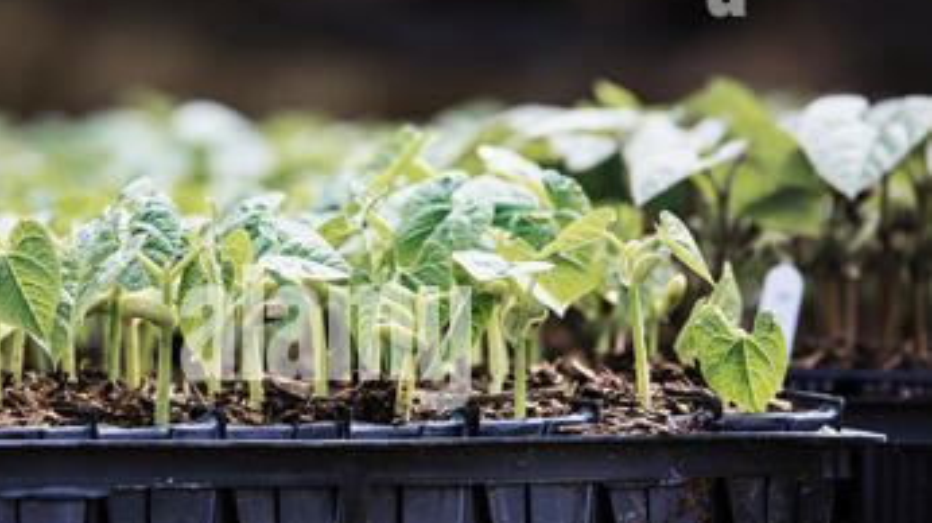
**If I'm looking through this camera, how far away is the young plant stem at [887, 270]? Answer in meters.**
The depth is 1.008 meters.

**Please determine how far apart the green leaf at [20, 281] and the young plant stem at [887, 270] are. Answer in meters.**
approx 0.434 meters

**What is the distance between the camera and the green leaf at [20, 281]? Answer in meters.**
Looks like 0.762 meters.

